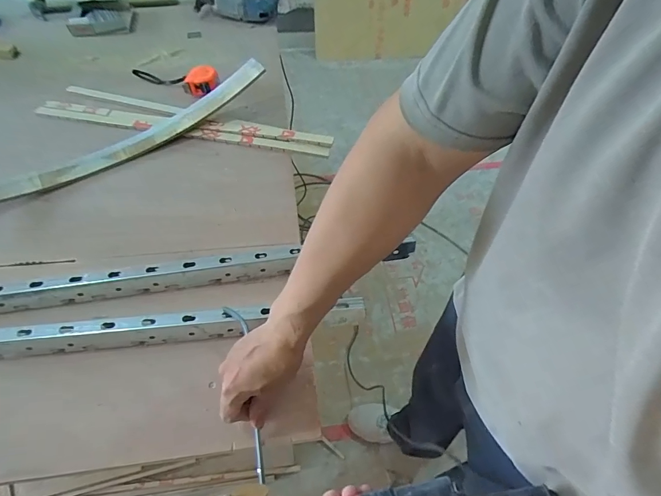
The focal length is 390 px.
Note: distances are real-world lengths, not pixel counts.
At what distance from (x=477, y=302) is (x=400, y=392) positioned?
94.1 centimetres

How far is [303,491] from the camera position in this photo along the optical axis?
3.402 feet

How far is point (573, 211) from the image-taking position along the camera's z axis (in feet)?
0.723

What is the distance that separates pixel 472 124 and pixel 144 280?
18.48 inches

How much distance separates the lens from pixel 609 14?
18.6 cm

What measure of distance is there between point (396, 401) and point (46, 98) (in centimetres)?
114.9

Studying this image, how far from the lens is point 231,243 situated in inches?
23.69

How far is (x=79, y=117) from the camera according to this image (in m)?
0.739

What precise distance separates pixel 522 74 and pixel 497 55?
19 mm

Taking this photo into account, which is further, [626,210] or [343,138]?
[343,138]

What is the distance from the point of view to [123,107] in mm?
754

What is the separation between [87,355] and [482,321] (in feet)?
1.594

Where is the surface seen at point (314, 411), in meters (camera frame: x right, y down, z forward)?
(-0.020, 0.201, 0.474)

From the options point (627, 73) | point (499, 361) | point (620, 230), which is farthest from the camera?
point (499, 361)

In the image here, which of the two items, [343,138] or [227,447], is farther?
[343,138]

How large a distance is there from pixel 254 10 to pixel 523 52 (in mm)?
877

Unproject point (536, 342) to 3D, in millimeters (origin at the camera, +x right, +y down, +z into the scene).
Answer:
(151, 69, 283)

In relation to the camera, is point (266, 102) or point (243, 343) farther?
point (266, 102)

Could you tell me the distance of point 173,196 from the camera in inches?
25.67

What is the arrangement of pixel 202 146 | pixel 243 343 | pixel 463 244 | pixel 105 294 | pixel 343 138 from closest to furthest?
pixel 243 343 → pixel 105 294 → pixel 202 146 → pixel 463 244 → pixel 343 138

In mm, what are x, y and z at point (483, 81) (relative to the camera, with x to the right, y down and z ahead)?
(96, -104, 241)

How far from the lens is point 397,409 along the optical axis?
1150mm

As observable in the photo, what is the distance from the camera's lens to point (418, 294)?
1.429 meters
